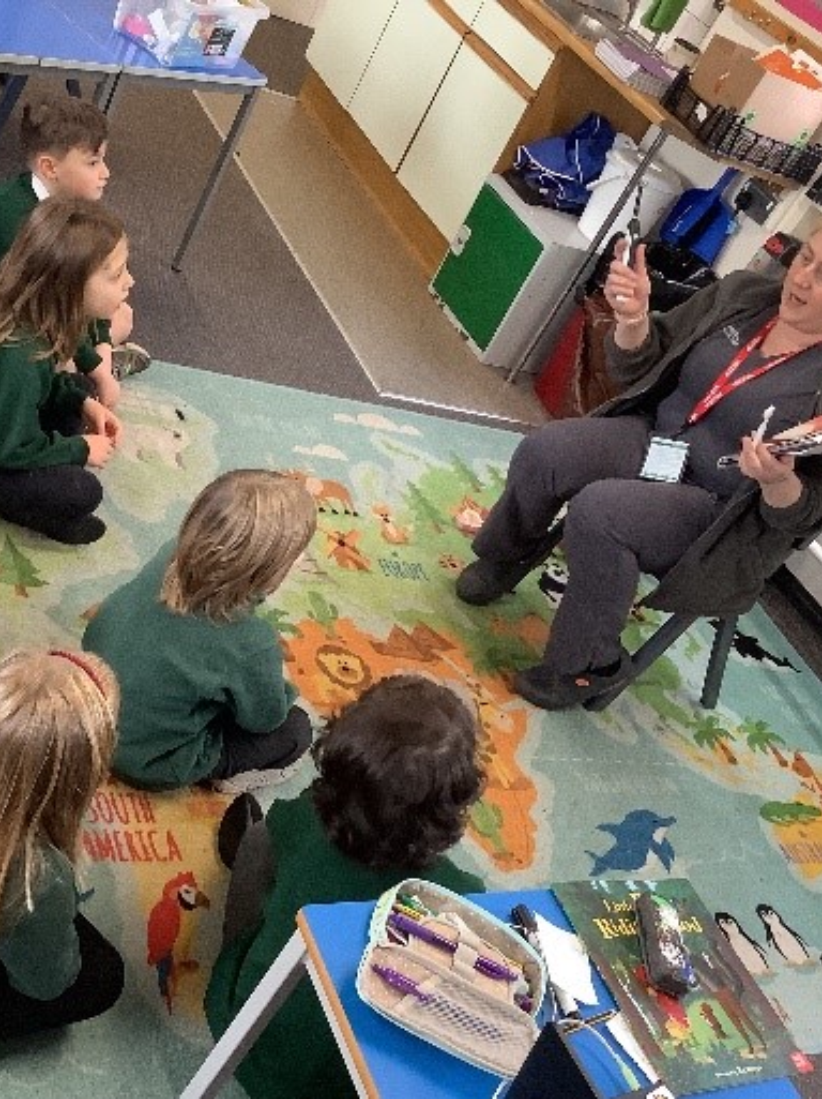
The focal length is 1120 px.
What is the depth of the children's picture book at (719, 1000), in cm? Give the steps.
Opposite edges: (552, 886), (804, 1061)
Real size across the line of sight: about 39.6 cm
Size in pixels = sqrt((804 - 552)^2 + (1061 - 886)^2) = 307 px
Distance = focal length * real size / size in pixels = 1120 * 39.6 / 307 = 144.5 cm
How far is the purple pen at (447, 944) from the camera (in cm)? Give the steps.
Opposite edges: (389, 917), (521, 970)
Real size across the line of sight: about 16.6 cm
Size in pixels = sqrt((521 - 389)^2 + (970 - 917)^2) = 142 px
Distance = focal length * real size / size in pixels = 1120 * 16.6 / 142 = 130.9 cm
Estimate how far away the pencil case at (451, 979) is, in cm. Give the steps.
Opposite edges: (368, 928), (537, 1017)
Real size across the line of sight: about 21.6 cm
Size in pixels = sqrt((537 - 368)^2 + (1017 - 928)^2) = 191 px
Distance = focal length * real size / size in pixels = 1120 * 21.6 / 191 = 126.7 cm
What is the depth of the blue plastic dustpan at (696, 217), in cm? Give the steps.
Opposite edges: (729, 168), (687, 252)
Real size across the line of sight: about 34.1 cm
Size in pixels = sqrt((729 - 687)^2 + (252 - 168)^2) = 94 px
Distance = focal length * real size / size in pixels = 1120 * 34.1 / 94 = 406.3 cm
